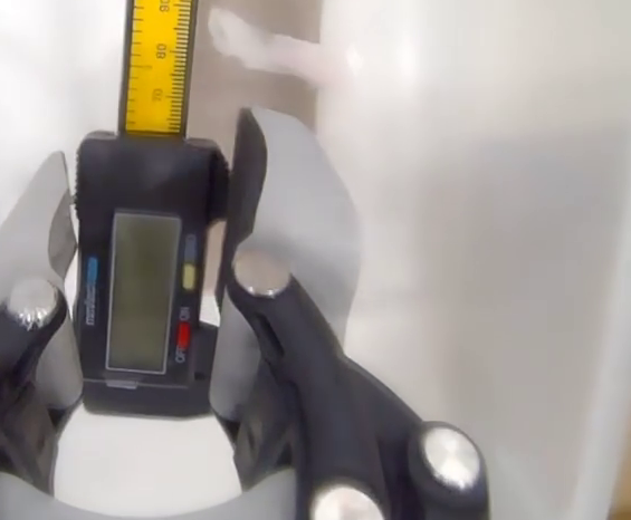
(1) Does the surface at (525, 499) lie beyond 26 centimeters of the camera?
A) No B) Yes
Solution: A
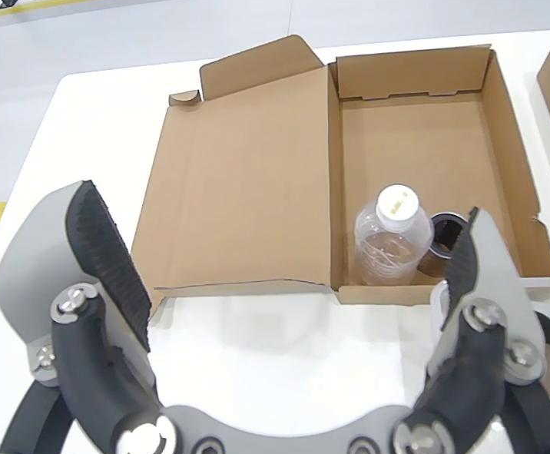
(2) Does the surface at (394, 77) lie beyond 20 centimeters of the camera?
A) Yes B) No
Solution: A
